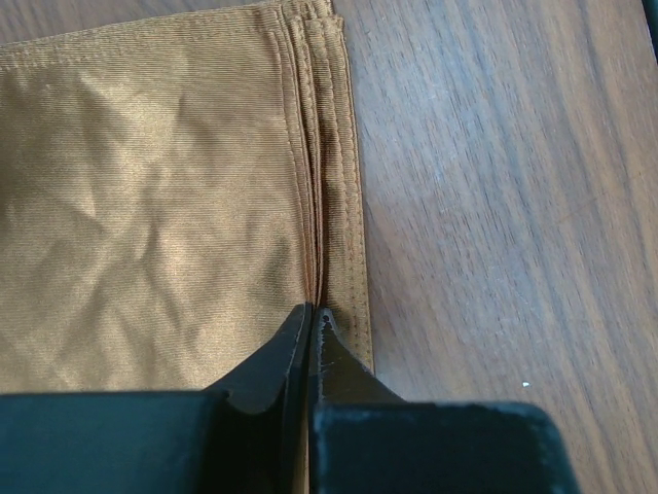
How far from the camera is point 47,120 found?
5.97 inches

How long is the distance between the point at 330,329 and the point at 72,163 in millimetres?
122

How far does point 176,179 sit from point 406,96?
0.090 meters

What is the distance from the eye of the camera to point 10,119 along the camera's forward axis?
15.2 cm

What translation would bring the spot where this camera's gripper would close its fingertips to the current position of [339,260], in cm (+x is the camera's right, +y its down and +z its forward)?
(1.0, -2.0, 0.1)

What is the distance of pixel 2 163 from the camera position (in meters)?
0.155

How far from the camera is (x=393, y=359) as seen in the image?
0.156m

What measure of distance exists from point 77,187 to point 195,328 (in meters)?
0.072

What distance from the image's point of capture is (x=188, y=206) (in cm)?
15.3

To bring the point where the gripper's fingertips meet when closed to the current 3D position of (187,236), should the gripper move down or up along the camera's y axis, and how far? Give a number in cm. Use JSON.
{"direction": "up", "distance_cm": 3.0}

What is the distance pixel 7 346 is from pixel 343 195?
0.521 ft

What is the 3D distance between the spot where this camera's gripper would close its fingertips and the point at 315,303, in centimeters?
0.5

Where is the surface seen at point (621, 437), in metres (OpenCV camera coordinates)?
(0.109, 0.072, 0.151)

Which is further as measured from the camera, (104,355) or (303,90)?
(104,355)

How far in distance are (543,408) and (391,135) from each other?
0.118 meters

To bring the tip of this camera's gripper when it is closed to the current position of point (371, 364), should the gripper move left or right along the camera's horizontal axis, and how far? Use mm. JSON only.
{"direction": "right", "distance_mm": 22}

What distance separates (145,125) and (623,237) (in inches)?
6.99

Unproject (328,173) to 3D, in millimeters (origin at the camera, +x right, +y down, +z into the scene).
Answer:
(-3, -28, 145)

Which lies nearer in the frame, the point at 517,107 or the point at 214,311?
the point at 517,107

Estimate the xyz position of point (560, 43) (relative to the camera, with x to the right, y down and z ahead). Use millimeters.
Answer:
(75, -69, 132)

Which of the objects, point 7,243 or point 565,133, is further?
point 7,243

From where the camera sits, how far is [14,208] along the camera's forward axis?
0.518 ft

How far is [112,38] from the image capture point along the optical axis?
14.5 cm

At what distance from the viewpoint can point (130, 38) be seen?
5.67 inches

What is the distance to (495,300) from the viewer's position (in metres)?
0.148
